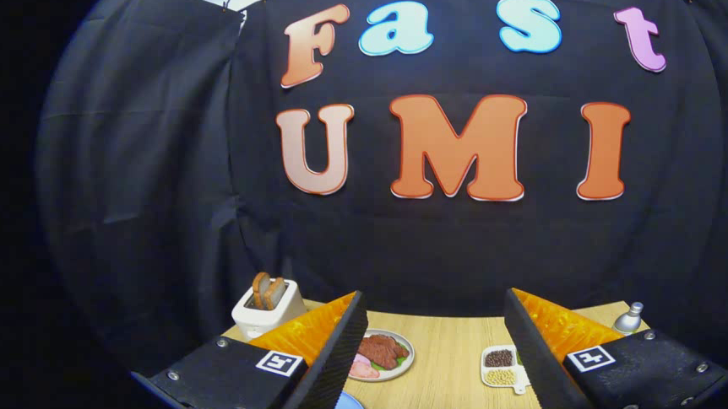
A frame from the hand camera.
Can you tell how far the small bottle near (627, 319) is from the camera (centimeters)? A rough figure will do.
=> 28 centimeters
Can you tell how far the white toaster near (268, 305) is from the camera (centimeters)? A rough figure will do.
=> 55 centimeters
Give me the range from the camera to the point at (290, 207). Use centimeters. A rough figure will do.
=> 92 centimeters
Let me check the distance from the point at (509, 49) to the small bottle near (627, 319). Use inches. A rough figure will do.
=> 30 inches
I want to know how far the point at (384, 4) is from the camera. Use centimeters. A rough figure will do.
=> 62 centimeters
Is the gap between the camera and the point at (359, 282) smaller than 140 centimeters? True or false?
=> true
